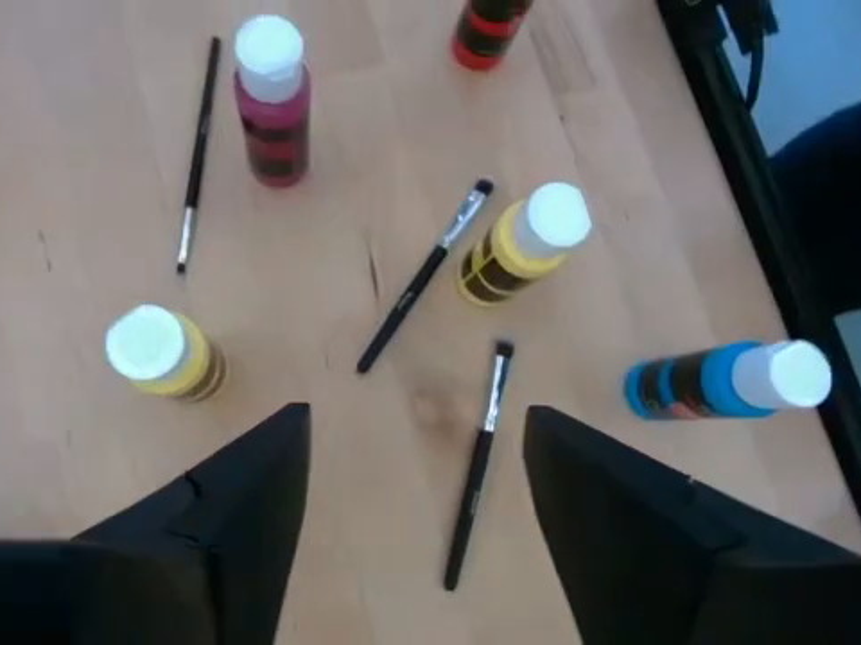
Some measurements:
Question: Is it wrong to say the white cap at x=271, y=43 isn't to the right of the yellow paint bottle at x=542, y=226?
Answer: no

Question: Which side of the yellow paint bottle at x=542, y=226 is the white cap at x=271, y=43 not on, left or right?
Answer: right

